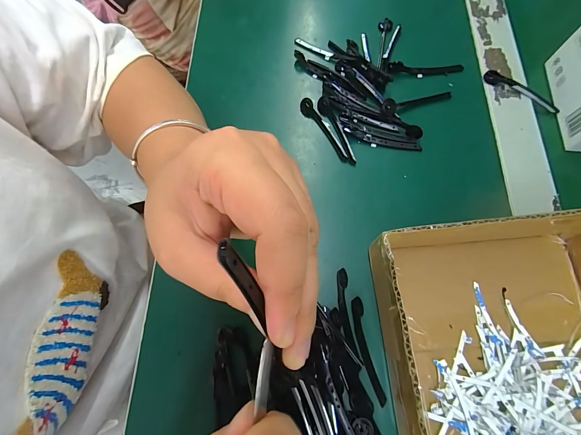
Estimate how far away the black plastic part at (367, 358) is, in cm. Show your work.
Edge pixels: (353, 297), (381, 407)
Physical size ≈ 8.4 cm
Size in pixels = √((381 − 353)² + (407 − 297)²) = 114 px
Focal length ≈ 290 px
Depth = focal length × physical size ÷ size in pixels = 290 × 8.4 ÷ 114 = 21.4 cm
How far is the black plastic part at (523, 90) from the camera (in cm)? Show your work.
Edge pixels: (483, 75), (559, 110)
Physical size ≈ 7.9 cm
Size in pixels = √((559 − 483)² + (110 − 75)²) = 84 px
Depth = focal length × physical size ÷ size in pixels = 290 × 7.9 ÷ 84 = 27.3 cm
